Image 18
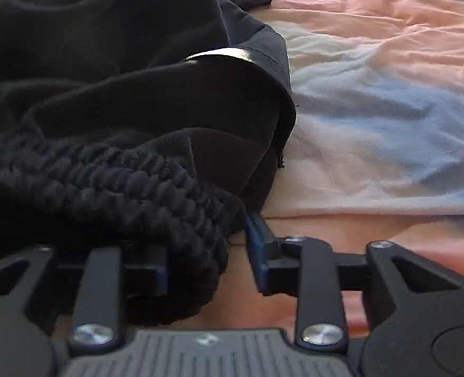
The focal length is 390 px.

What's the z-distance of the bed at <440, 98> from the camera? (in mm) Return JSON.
{"result_mm": 328}
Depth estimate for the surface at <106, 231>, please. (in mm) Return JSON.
{"result_mm": 104}
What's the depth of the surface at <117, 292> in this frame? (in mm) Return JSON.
{"result_mm": 73}
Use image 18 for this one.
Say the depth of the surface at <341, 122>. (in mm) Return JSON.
{"result_mm": 306}
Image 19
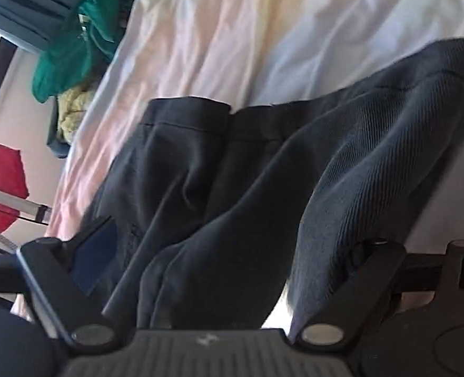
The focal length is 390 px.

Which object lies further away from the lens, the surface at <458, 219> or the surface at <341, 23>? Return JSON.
{"result": "surface at <341, 23>"}
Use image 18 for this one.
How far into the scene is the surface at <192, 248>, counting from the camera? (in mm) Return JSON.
{"result_mm": 108}
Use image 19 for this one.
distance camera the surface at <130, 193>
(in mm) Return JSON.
{"result_mm": 370}
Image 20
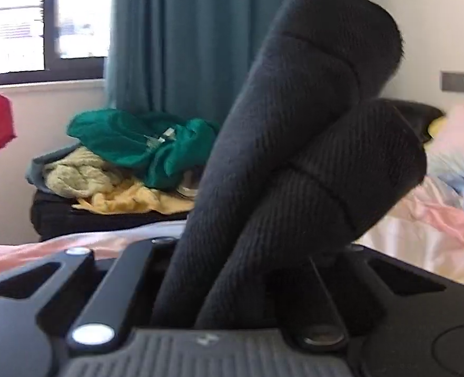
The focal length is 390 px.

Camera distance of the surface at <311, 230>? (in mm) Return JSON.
{"result_mm": 66}
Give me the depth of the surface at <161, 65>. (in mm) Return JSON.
{"result_mm": 1626}
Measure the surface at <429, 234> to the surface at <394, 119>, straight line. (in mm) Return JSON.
{"result_mm": 673}
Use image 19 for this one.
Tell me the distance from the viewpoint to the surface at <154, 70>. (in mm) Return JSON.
{"result_mm": 524}
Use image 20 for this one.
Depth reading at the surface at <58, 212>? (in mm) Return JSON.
{"result_mm": 1254}
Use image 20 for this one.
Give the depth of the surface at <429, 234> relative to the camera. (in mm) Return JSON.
{"result_mm": 643}
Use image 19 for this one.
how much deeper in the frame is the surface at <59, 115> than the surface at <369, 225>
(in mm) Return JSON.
{"result_mm": 1370}
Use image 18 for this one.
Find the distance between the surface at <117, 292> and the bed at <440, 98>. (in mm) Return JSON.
{"result_mm": 352}
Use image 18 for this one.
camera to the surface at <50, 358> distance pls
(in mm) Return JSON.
{"result_mm": 52}
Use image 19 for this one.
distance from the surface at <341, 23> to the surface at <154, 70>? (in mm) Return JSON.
{"result_mm": 327}
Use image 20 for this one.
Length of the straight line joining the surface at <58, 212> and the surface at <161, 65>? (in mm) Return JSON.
{"result_mm": 783}
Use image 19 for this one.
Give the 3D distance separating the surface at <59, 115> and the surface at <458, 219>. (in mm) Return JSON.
{"result_mm": 1571}
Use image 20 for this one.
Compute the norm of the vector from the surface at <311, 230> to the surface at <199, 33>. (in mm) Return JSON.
{"result_mm": 1743}
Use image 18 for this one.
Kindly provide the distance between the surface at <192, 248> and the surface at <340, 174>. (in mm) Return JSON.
{"result_mm": 171}
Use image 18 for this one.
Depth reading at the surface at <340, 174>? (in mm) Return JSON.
{"result_mm": 256}
